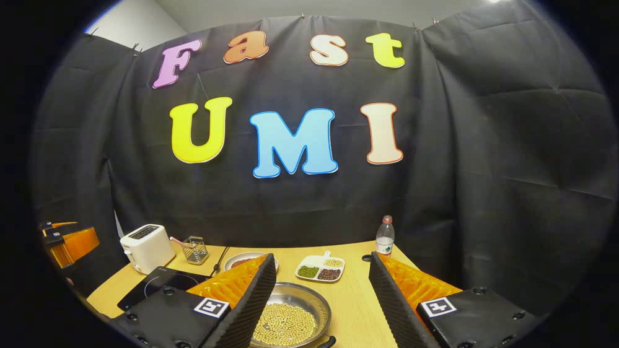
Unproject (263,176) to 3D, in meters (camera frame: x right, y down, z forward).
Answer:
(-0.192, 0.010, 0.803)

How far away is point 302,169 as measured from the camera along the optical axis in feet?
2.66

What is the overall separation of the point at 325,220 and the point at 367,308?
0.47 meters

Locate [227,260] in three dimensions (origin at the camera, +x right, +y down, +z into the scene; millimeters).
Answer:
(-342, 397, 693)

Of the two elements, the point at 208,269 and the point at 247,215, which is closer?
the point at 208,269

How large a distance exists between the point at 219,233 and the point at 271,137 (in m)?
0.55

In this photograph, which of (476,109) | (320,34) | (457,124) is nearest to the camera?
(476,109)

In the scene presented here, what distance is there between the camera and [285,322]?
37.7 cm

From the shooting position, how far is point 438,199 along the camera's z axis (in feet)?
2.46

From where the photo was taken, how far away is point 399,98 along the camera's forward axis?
79.4 centimetres

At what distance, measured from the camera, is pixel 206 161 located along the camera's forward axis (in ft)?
2.57

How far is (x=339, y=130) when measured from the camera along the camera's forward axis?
0.80m

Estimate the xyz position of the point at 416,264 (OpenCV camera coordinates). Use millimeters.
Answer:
(530, 525, 804)

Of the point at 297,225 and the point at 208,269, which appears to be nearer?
the point at 208,269

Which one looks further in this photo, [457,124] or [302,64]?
[302,64]

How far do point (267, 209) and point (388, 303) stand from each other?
30.40 inches

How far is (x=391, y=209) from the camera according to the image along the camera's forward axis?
0.85 m

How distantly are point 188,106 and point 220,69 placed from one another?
0.789 feet

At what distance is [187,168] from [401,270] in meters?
0.92

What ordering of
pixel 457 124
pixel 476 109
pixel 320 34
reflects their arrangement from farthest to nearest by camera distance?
1. pixel 320 34
2. pixel 457 124
3. pixel 476 109

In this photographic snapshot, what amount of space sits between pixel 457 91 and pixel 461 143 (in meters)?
0.27

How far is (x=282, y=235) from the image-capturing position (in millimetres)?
835

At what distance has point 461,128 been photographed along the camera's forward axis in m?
0.63
